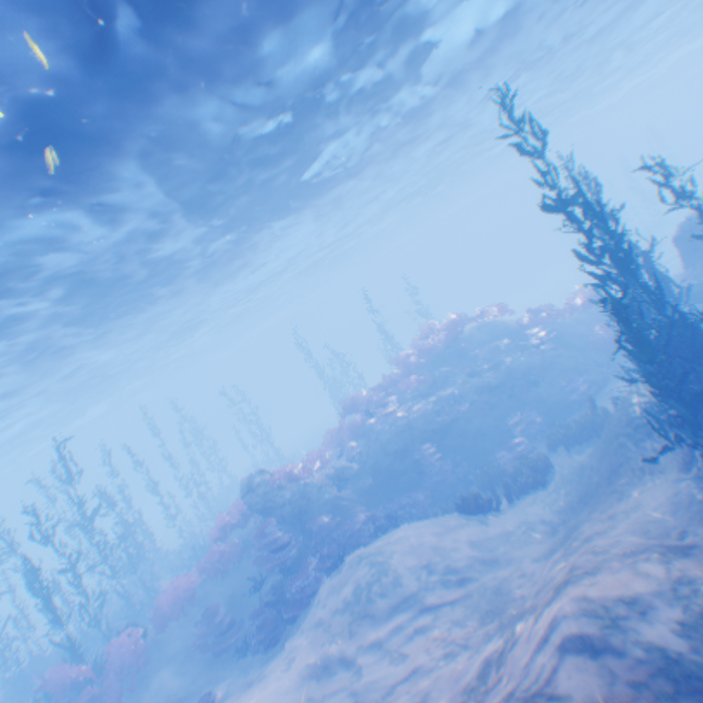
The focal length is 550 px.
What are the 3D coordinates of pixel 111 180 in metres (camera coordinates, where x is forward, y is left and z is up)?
(13.42, 6.23, 4.44)

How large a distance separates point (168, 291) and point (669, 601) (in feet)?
84.0

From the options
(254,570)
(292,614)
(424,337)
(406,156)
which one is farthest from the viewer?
(406,156)

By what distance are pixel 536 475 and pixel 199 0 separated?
1382 centimetres

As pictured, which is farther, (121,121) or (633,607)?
(121,121)

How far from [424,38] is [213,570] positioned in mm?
17958

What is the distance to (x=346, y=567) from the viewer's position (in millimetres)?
13843

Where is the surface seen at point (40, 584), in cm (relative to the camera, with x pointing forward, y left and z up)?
(1769, 1009, -745)

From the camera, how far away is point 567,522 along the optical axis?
40.8 feet

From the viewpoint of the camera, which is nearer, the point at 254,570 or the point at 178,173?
the point at 178,173

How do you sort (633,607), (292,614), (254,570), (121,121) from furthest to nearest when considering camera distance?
(254,570) > (292,614) > (121,121) > (633,607)

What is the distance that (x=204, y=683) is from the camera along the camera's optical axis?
15.4 metres

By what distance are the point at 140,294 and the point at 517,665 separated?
22.9 m

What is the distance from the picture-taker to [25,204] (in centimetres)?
1212

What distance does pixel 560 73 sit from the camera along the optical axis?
104 ft

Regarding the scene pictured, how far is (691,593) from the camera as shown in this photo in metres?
6.15

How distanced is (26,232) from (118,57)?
6276 millimetres

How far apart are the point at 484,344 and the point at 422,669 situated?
15.7m

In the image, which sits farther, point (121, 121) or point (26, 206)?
point (26, 206)

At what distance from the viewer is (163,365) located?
5500 centimetres

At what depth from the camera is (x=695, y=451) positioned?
9.81 metres

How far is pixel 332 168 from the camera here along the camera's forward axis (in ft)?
77.7

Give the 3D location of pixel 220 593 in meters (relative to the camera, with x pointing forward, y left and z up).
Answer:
(18.00, 4.26, -7.58)
